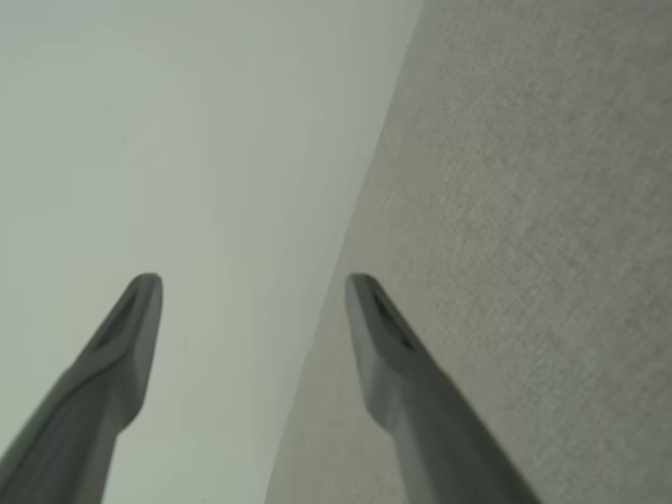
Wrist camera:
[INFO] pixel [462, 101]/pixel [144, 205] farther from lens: pixel [144, 205]
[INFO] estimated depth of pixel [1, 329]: 70 centimetres
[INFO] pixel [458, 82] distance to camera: 28 centimetres
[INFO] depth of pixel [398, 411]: 8 centimetres
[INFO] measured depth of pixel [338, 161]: 65 centimetres
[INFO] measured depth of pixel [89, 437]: 7 centimetres
